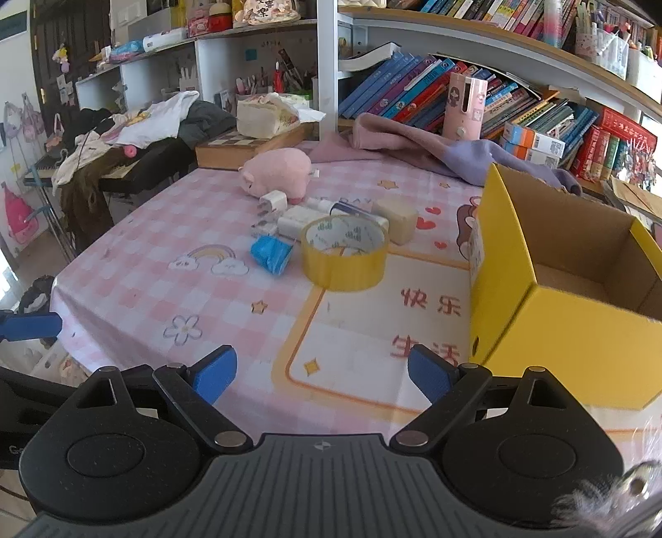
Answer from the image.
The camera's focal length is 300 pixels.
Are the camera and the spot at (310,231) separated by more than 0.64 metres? No
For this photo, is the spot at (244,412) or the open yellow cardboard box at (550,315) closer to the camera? The open yellow cardboard box at (550,315) is closest.
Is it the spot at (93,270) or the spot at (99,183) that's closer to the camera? The spot at (93,270) is closer.
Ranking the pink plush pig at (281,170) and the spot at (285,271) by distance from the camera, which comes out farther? Looks like the pink plush pig at (281,170).
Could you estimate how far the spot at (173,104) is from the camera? Around 0.624 metres.
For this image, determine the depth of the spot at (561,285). Estimated at 0.309 metres.
